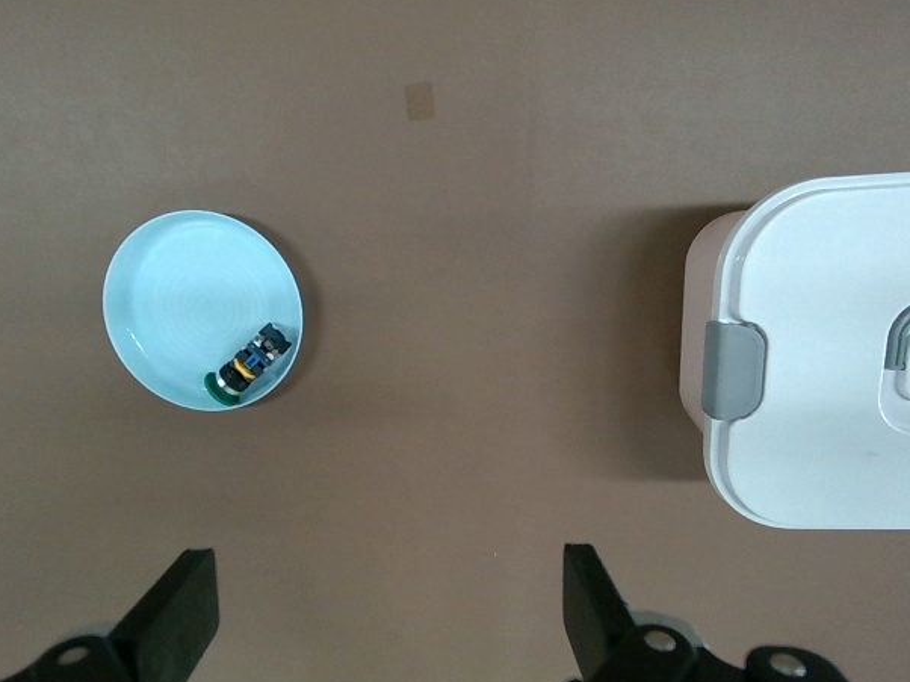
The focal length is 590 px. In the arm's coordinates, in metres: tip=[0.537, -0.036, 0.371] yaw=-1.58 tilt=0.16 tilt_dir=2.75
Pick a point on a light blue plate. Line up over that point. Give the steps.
Light blue plate: pixel (195, 282)
Spot straight below the gripper: (445, 303)
Error right in the picture ≈ -0.230 m
Error up in the picture ≈ 0.023 m
Picture right, in the arm's axes = (cos(yaw), sin(yaw)) = (cos(-1.58), sin(-1.58)) = (-0.009, -1.000)
Picture up, in the arm's axes = (-sin(yaw), cos(yaw)) = (1.000, -0.009)
Move = error right × picture right + error up × picture up = -0.230 × (-0.009, -1.000) + 0.023 × (1.000, -0.009) = (0.025, 0.230) m
Target = tip + move = (0.537, -0.036) + (0.025, 0.230) = (0.562, 0.194) m
Length of the move = √(0.025² + 0.230²) = 0.231 m
Already lined up (within 0.02 m)? 0.231 ≥ 0.02, so no
